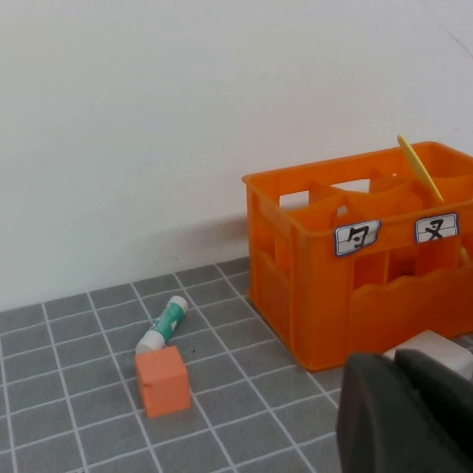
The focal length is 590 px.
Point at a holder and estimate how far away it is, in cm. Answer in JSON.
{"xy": [365, 256], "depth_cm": 47.1}
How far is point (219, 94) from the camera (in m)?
0.616
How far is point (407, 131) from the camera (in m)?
0.695
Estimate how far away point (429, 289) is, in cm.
49.1
